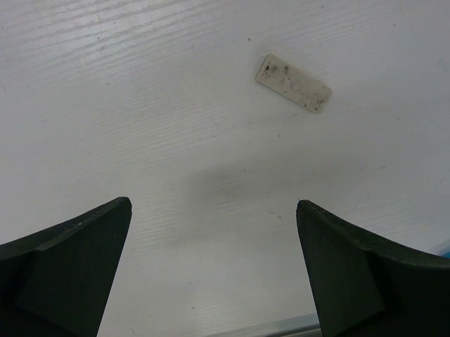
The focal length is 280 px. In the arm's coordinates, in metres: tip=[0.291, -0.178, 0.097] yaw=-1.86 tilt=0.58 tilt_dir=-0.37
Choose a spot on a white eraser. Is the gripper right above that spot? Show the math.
White eraser: at (277, 74)
Where the gripper would land: (210, 164)
Offset right in the picture: about 0.047 m
Offset up in the picture: about 0.069 m
Picture right, in the arm's axes = (cos(yaw), sin(yaw)) = (cos(-1.86), sin(-1.86)) = (-0.285, -0.958)
Picture up, in the arm's axes = (-sin(yaw), cos(yaw)) = (0.958, -0.285)
Move = offset right * picture right + offset up * picture up = 0.047 * (-0.285, -0.958) + 0.069 * (0.958, -0.285) = (0.053, -0.065) m
Goal = tip + move = (0.291, -0.178) + (0.053, -0.065) = (0.344, -0.243) m
Distance to move = sqrt(0.053^2 + (-0.065)^2) = 0.084 m
Lined up (within 0.02 m)? 0.084 >= 0.02, so no
